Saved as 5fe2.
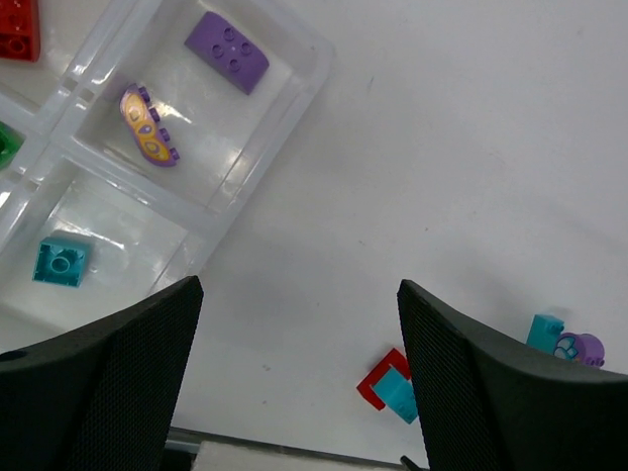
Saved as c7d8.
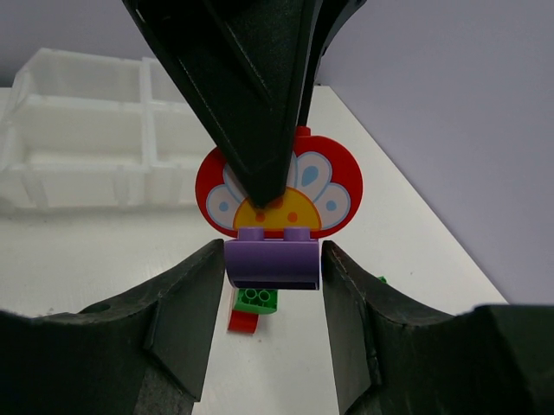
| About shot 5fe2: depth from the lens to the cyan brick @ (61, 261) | 0.31 m |
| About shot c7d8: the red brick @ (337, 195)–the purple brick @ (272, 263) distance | 0.03 m |
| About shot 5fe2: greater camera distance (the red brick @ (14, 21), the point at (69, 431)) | The red brick @ (14, 21) |
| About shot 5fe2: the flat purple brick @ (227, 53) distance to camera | 0.31 m |
